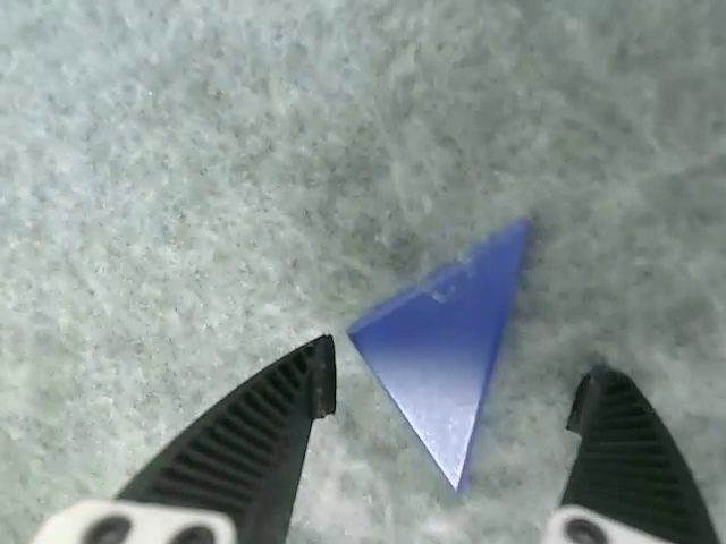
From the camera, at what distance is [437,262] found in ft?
0.40

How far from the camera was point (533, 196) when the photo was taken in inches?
4.46

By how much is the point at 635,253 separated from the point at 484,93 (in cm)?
4.7

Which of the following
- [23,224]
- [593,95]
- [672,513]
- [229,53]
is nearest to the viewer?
[672,513]

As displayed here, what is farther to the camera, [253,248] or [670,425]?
[253,248]

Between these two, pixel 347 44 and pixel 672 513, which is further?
pixel 347 44

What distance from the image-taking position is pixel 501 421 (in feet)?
0.41

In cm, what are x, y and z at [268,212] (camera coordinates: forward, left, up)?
(13.2, 2.8, 1.6)

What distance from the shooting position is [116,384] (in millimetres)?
156

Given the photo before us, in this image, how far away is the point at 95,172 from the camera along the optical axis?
0.14m

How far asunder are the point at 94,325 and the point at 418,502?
0.351 ft

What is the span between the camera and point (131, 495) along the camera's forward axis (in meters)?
0.08

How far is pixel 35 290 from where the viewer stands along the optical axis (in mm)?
158

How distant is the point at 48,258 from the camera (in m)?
0.15

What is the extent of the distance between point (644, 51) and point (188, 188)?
0.367ft

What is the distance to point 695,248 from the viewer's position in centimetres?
10.6

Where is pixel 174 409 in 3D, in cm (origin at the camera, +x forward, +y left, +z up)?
(15.1, 5.9, -4.0)

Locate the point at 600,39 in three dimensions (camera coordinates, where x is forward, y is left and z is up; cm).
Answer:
(10.5, -4.6, 4.8)

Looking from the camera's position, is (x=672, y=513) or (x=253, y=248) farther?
(x=253, y=248)

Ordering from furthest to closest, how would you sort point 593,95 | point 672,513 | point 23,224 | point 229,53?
1. point 23,224
2. point 229,53
3. point 593,95
4. point 672,513

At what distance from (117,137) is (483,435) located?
0.410 feet

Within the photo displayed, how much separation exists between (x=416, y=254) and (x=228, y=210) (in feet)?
0.17

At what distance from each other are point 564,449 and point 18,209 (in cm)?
16.7
